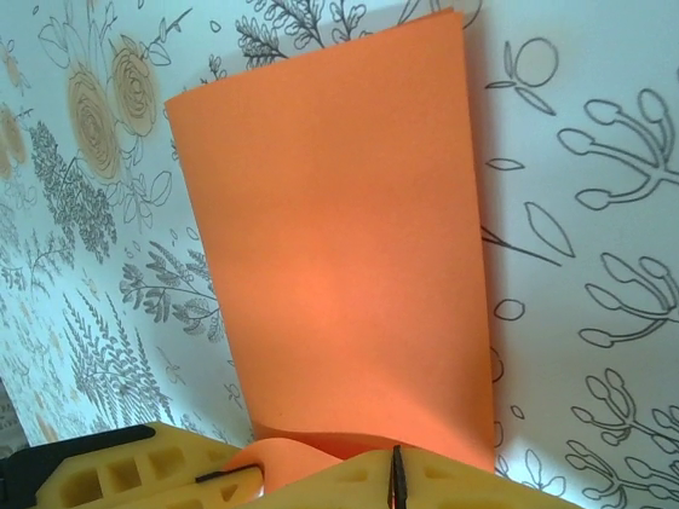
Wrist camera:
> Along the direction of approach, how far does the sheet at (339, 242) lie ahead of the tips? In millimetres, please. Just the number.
25
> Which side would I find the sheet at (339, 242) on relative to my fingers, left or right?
left
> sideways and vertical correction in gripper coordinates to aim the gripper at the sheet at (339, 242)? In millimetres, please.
12 to the left and 38 up
